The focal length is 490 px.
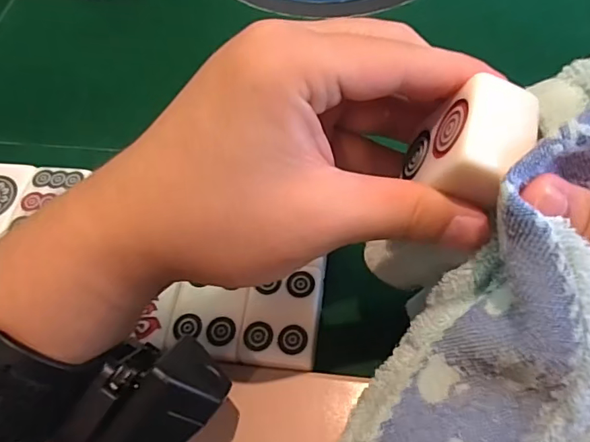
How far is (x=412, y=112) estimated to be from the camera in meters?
0.191

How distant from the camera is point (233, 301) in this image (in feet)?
0.816

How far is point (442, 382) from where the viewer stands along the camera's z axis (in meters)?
0.164

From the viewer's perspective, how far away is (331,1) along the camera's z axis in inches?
15.87

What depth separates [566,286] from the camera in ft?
0.435

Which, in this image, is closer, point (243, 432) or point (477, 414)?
point (477, 414)

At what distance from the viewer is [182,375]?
0.613 ft

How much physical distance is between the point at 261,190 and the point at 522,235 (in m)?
0.076

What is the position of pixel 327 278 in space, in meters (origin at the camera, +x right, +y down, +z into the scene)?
(0.019, 0.032, 0.276)

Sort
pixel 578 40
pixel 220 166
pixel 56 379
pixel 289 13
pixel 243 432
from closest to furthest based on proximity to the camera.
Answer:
pixel 220 166 → pixel 56 379 → pixel 243 432 → pixel 578 40 → pixel 289 13

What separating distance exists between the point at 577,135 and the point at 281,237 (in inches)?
3.59

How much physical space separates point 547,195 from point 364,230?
2.18 inches

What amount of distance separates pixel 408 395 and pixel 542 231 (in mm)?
73

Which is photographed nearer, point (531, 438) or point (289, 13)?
point (531, 438)

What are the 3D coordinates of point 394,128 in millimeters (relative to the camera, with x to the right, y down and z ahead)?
(40, -37, 195)

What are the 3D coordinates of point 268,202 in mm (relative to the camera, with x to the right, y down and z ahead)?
(-8, -6, 149)

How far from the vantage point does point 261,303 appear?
247mm

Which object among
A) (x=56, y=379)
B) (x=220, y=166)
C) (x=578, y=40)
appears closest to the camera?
(x=220, y=166)

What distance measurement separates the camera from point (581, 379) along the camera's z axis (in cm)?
13.6

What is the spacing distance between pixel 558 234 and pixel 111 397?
0.163 metres

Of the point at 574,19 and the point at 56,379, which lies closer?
the point at 56,379

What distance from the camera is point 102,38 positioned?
1.333 ft

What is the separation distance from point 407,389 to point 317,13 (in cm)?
32.2
